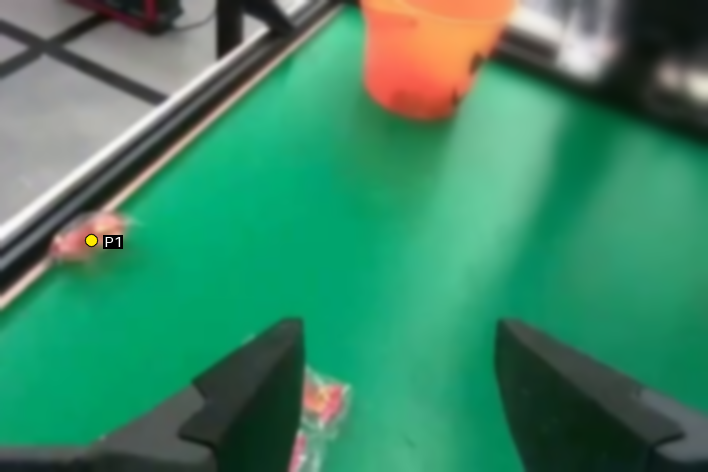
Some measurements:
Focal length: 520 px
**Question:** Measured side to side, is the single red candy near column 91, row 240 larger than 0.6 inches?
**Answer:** yes

